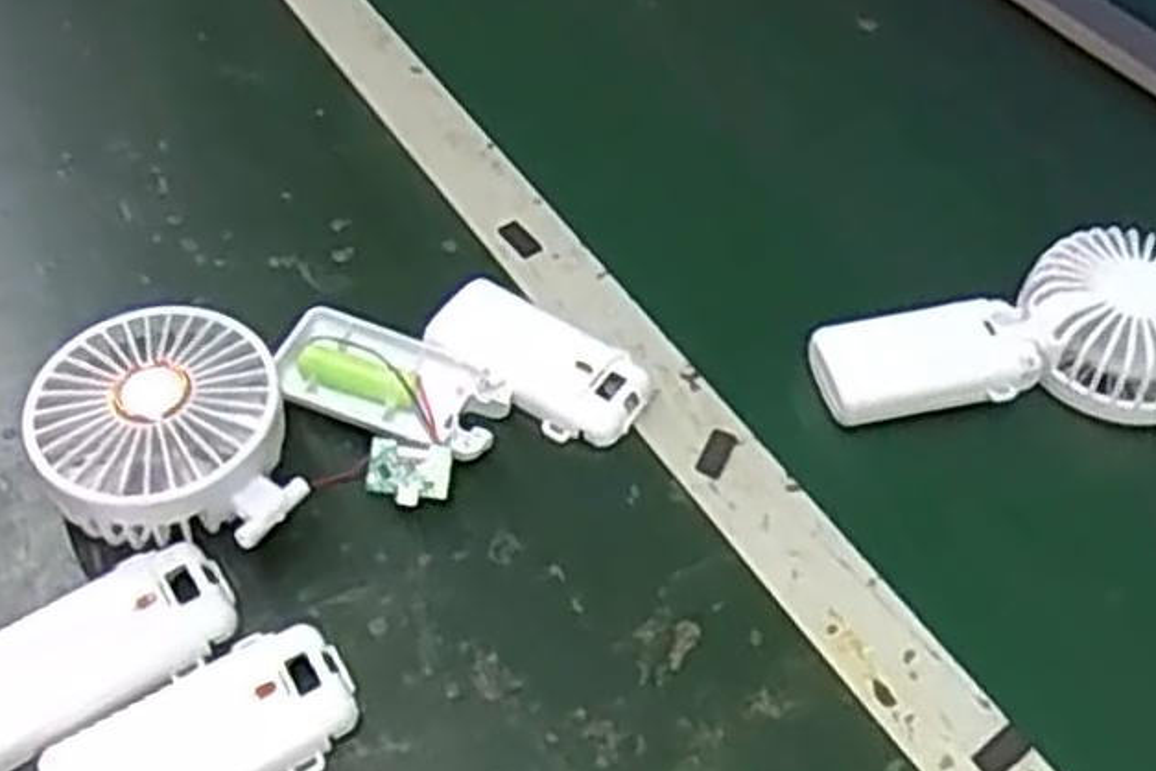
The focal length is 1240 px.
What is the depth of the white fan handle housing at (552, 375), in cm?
50.3
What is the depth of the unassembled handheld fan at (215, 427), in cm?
46.0
